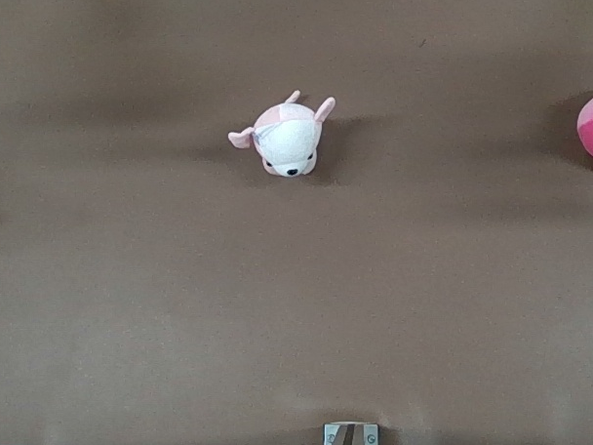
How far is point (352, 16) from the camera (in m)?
1.218
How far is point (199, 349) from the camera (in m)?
1.011
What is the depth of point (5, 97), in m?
1.169
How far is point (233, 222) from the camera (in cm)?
108.3
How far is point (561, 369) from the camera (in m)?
0.991
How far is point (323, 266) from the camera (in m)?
1.055
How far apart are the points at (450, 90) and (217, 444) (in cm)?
69.1
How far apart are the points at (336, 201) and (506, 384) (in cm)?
39.0
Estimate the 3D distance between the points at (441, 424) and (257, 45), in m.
0.713
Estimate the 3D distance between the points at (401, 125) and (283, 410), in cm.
50.2
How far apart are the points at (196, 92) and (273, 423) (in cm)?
57.0
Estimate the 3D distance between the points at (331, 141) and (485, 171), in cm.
27.1
